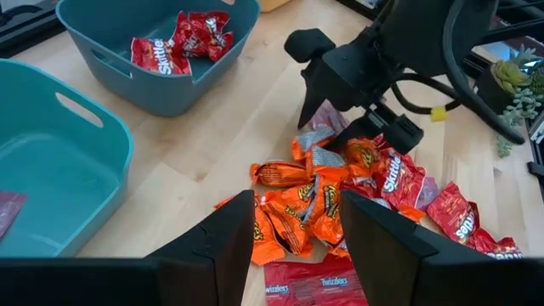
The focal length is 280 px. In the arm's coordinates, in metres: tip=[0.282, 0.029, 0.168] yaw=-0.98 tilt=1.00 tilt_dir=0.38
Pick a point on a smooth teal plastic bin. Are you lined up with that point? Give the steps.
Smooth teal plastic bin: pixel (66, 153)
Where the gripper would land if lowered straight down: (226, 284)
Error right in the picture ≈ -0.166 m
Error up in the picture ≈ 0.106 m
Picture right, in the arm's axes = (cos(yaw), sin(yaw)) = (cos(-0.98), sin(-0.98)) = (0.557, -0.830)
Picture up, in the arm's axes = (-sin(yaw), cos(yaw)) = (0.830, 0.557)
Move = error right × picture right + error up × picture up = -0.166 × (0.557, -0.830) + 0.106 × (0.830, 0.557) = (-0.004, 0.197) m
New position = tip + move = (0.282, 0.029) + (-0.004, 0.197) = (0.278, 0.226) m
Distance to move = √((-0.004)² + 0.197²) = 0.197 m
Lined up (within 0.02 m)? 0.197 ≥ 0.02, so no
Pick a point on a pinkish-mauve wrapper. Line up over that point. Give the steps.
Pinkish-mauve wrapper: pixel (429, 194)
Where the gripper would land if lowered straight down: (226, 284)
Error right in the picture ≈ 0.263 m
Error up in the picture ≈ 0.126 m
Picture right, in the arm's axes = (cos(yaw), sin(yaw)) = (cos(-0.98), sin(-0.98)) = (0.557, -0.830)
Picture up, in the arm's axes = (-sin(yaw), cos(yaw)) = (0.830, 0.557)
Move = error right × picture right + error up × picture up = 0.263 × (0.557, -0.830) + 0.126 × (0.830, 0.557) = (0.251, -0.148) m
New position = tip + move = (0.282, 0.029) + (0.251, -0.148) = (0.533, -0.119) m
Distance to move = √(0.251² + (-0.148)²) = 0.291 m
Lined up to begin with (within 0.02 m)? 0.291 ≥ 0.02, so no
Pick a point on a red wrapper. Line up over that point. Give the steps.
Red wrapper: pixel (399, 177)
Where the gripper would land if lowered straight down: (226, 284)
Error right in the picture ≈ 0.204 m
Error up in the picture ≈ 0.133 m
Picture right, in the arm's axes = (cos(yaw), sin(yaw)) = (cos(-0.98), sin(-0.98)) = (0.557, -0.830)
Picture up, in the arm's axes = (-sin(yaw), cos(yaw)) = (0.830, 0.557)
Move = error right × picture right + error up × picture up = 0.204 × (0.557, -0.830) + 0.133 × (0.830, 0.557) = (0.224, -0.095) m
New position = tip + move = (0.282, 0.029) + (0.224, -0.095) = (0.506, -0.066) m
Distance to move = √(0.224² + (-0.095)²) = 0.243 m
Lined up to begin with (within 0.02 m)? 0.243 ≥ 0.02, so no
